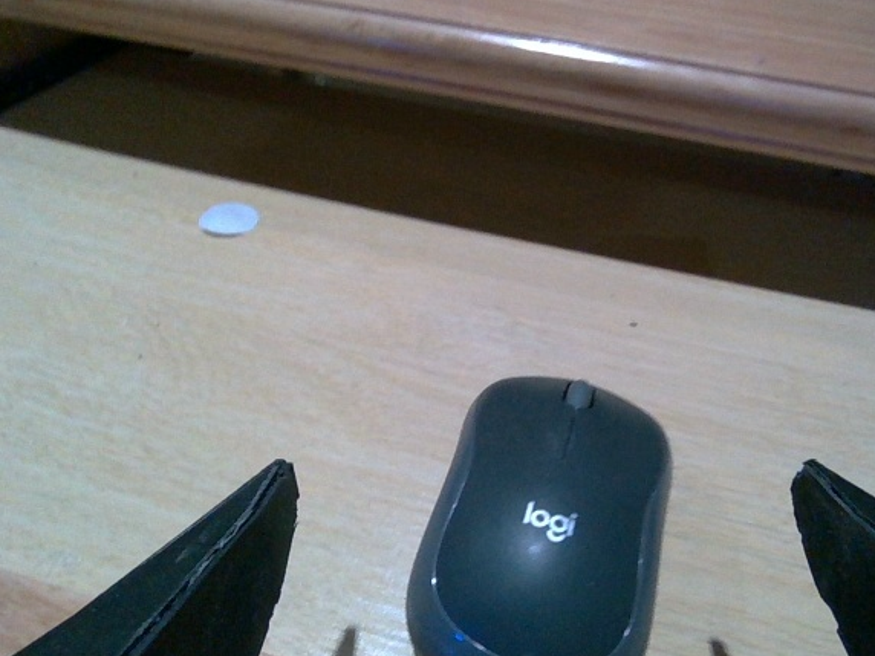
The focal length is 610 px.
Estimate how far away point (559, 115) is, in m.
0.23
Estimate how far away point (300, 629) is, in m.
0.15
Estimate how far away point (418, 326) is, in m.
0.23
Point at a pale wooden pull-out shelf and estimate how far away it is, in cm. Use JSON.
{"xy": [185, 372], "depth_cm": 20.4}
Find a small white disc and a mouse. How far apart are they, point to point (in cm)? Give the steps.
Small white disc: at (231, 220), depth ≈ 26.4 cm
Mouse: at (543, 542), depth ≈ 13.2 cm
Gap across the image ≈ 15.8 cm
Depth gap = 26.4 - 13.2 = 13.2 cm
Distance = sqrt(gap across the image^2 + depth gap^2) = sqrt(15.8^2 + 13.2^2) = 20.6 cm
